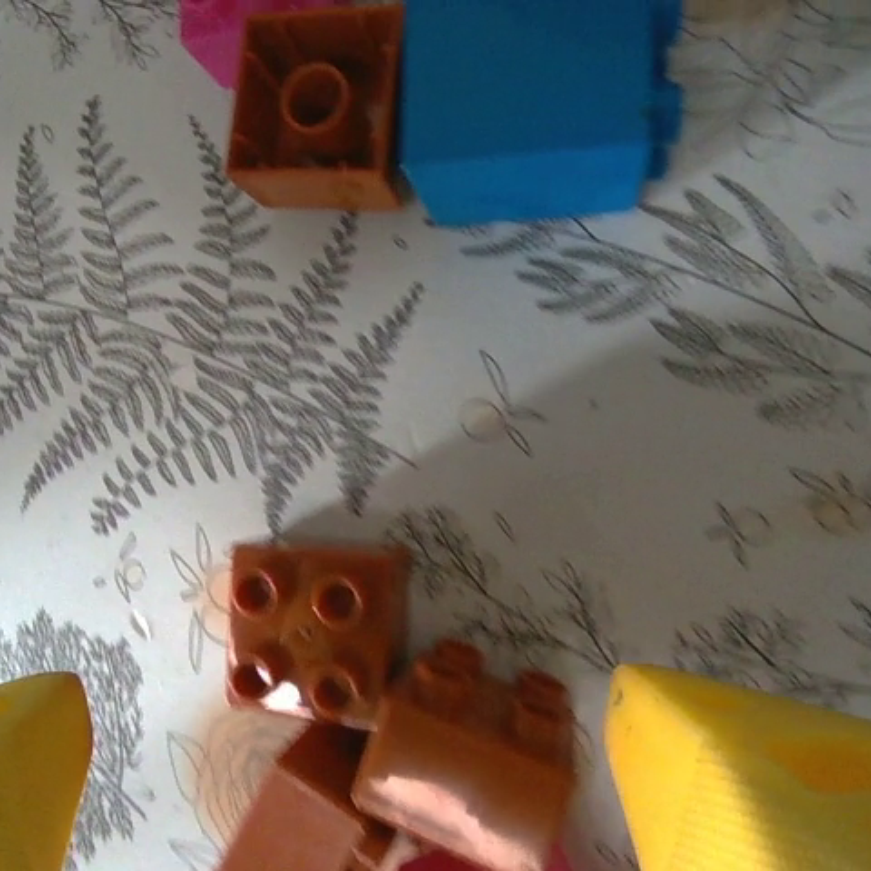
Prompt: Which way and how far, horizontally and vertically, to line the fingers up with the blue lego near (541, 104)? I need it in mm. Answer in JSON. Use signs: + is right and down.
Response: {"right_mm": 31, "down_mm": -72}

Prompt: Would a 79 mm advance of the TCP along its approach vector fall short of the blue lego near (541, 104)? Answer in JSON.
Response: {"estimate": false}

